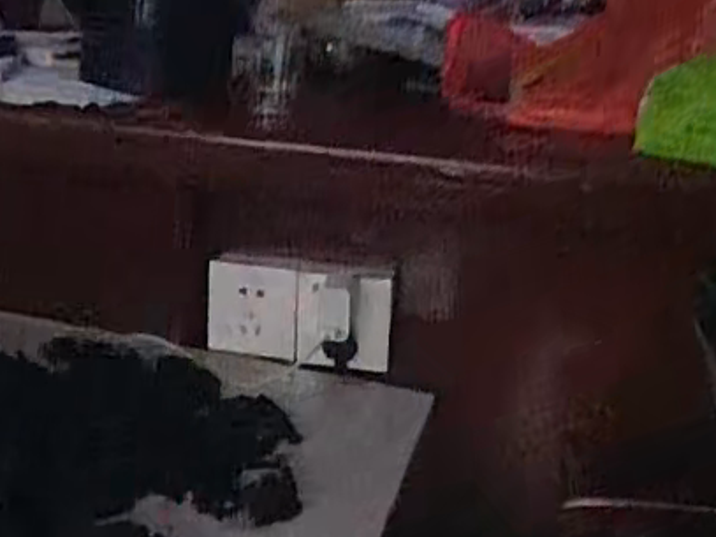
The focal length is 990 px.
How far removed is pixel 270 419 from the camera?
0.776 m

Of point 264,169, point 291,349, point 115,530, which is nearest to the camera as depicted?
point 115,530

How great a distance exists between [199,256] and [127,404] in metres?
0.260

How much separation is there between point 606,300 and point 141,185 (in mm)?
431

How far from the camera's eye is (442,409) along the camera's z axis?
0.915m

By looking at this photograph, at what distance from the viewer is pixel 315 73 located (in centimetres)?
98.6

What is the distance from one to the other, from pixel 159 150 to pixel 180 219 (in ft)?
0.389

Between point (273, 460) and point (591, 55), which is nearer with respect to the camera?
point (273, 460)

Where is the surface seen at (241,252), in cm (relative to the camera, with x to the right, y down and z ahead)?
(-11.2, -1.5, 94.7)

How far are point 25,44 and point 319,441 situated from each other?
506mm

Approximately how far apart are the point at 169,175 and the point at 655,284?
451 millimetres

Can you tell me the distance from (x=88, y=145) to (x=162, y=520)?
0.328 metres

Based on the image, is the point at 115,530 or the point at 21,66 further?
the point at 21,66

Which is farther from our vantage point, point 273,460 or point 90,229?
point 90,229

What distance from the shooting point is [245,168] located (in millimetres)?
819

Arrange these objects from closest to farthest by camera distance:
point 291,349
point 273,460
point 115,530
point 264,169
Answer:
point 115,530, point 273,460, point 264,169, point 291,349

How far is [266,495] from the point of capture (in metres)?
0.666

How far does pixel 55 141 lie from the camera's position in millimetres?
791

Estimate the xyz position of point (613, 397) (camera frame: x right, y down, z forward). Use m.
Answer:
(0.237, 0.120, 0.950)

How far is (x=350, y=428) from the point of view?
30.80 inches

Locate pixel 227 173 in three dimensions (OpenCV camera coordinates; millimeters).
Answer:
(-109, -80, 825)

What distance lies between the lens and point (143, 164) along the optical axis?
822 millimetres

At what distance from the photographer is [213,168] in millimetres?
817
